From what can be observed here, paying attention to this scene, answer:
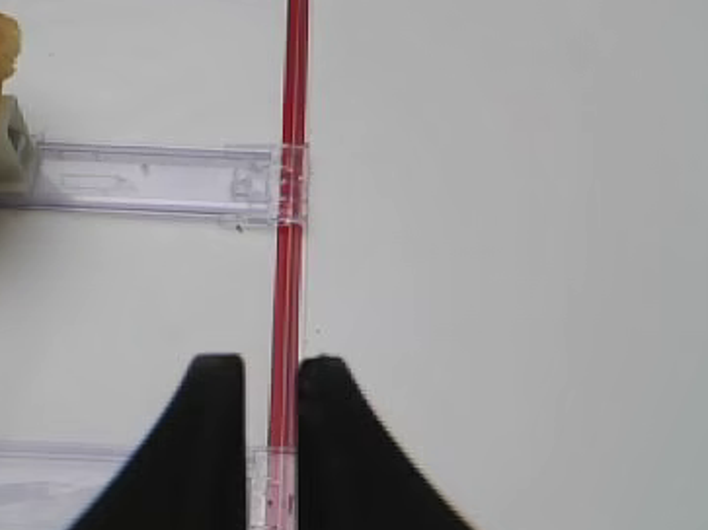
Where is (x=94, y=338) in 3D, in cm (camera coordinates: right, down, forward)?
(-9.9, 2.8, 36.1)

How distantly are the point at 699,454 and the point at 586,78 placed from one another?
176 millimetres

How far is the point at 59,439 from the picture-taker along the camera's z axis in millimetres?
341

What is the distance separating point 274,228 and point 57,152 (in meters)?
0.10

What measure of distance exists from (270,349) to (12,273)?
0.11 meters

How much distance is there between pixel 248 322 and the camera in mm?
371

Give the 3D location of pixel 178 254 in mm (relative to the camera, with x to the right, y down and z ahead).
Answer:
(-71, -4, 382)

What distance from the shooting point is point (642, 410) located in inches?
14.54

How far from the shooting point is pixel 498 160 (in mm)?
420

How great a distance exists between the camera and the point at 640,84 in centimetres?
44.9

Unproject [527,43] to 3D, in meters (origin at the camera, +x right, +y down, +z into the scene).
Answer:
(0.083, -0.106, 0.456)

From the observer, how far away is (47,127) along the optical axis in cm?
40.6

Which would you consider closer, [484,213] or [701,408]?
[701,408]

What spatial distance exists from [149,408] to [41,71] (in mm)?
173

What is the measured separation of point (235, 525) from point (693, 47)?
41.9cm

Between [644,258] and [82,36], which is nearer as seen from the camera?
[644,258]

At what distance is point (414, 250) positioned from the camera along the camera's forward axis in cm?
39.4

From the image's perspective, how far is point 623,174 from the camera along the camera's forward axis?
42.2 centimetres

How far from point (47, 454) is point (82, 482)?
0.02m

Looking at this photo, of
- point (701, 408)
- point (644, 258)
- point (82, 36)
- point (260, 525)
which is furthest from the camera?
point (82, 36)

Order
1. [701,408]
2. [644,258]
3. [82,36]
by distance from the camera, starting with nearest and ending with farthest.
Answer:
[701,408]
[644,258]
[82,36]

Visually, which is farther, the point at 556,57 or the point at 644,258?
the point at 556,57

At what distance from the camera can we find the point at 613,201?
1.360 ft
